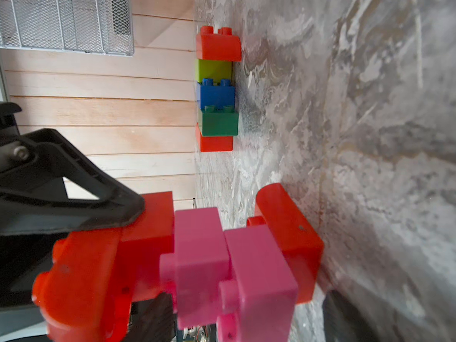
[INFO] which closer to hand, the pink brick at column 258, row 299 or the red lego brick at column 217, row 47: the pink brick
